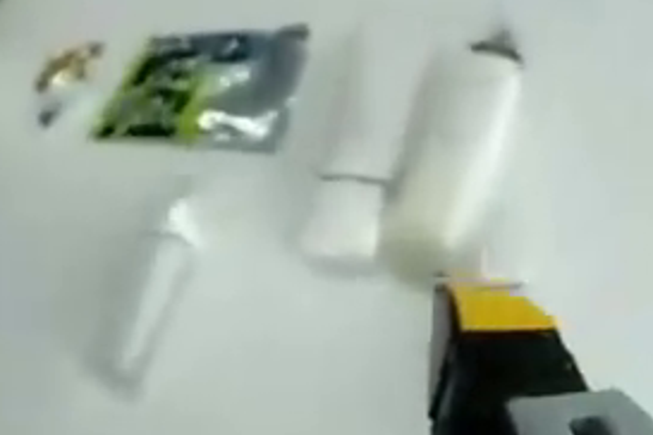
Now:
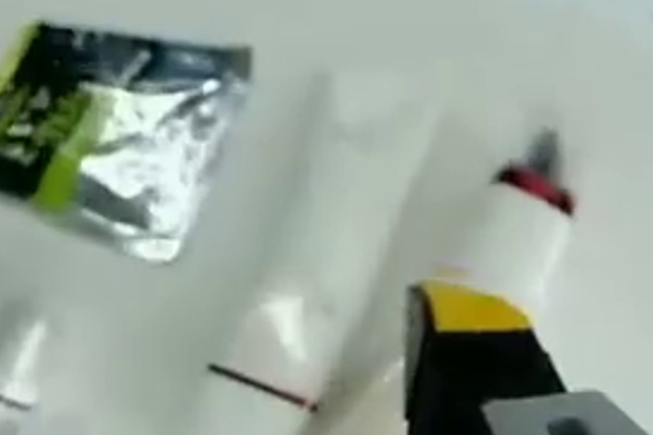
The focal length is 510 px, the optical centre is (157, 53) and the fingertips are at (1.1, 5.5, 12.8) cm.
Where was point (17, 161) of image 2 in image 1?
[155, 119]
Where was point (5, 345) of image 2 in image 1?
[175, 210]
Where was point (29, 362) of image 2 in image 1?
[192, 219]
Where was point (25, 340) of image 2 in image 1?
[188, 205]
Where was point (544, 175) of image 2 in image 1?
[500, 43]
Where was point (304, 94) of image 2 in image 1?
[346, 41]
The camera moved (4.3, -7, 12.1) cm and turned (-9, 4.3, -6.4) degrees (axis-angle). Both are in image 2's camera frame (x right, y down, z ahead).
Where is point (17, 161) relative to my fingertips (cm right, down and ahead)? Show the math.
In image 1: (155, 119)
Lens distortion: small
Without the rotation = (155, 119) rotated by (9, -4.3, 6.4) degrees = (114, 36)
Shift in y = 36 - 161 = -125 px
Pixels from centre = 36 - 53 = -17 px
Depth = (focal length * move down - pixels from centre * move ahead) / shift = (510 * (-7) - (-17) * 12.1) / (-125) = (-3570 - (-205.7)) / (-125) = -3364.3 / (-125) = 26.9 cm
Right of the camera: about -7.7 cm
Down from the camera: about 5.9 cm
From the fingertips = (right, down, depth) - fingertips = (-7.7, 5.9, 26.9) - (1.1, 5.5, 12.8) = (-8.8, 0.4, 14.1) cm
Is that point where the fingertips would close? no
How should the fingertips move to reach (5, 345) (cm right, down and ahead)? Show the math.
In image 1: (175, 210)
Lens distortion: too large to triangulate
Depth: about 17.1 cm
Right of the camera: about -6.0 cm
Down from the camera: about 11.5 cm
From the fingertips = (right, down, depth) - fingertips = (-6.0, 11.5, 17.1) - (1.1, 5.5, 12.8) = (-7.1, 6.0, 4.3) cm
Is that point where the fingertips would close? no
